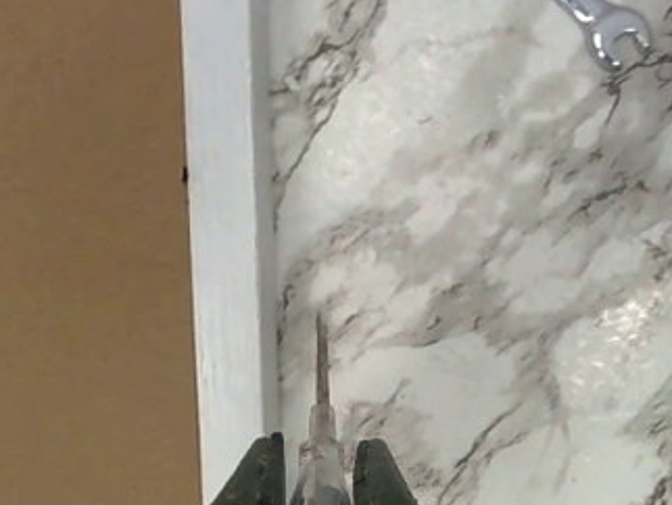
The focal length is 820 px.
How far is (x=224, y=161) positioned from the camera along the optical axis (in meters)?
0.217

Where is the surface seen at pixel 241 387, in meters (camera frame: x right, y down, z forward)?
(-0.025, 0.036, 0.217)

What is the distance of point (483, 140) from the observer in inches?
9.19

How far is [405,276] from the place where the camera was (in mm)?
235

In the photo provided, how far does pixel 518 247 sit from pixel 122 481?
0.421 ft

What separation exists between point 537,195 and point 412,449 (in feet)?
0.267

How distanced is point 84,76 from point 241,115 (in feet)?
0.142

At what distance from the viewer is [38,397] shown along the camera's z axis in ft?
0.736

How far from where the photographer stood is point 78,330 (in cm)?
22.3

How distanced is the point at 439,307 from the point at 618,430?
63 millimetres

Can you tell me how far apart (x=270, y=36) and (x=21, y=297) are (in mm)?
99

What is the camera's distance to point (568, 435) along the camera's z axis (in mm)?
232

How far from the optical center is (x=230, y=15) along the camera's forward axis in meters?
0.217

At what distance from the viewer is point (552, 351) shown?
23.2cm

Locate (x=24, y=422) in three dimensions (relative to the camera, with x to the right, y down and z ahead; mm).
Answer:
(-86, 47, 225)

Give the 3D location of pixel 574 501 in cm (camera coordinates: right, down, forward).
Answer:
(7.0, 7.3, 23.2)

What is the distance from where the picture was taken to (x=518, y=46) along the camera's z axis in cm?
23.2
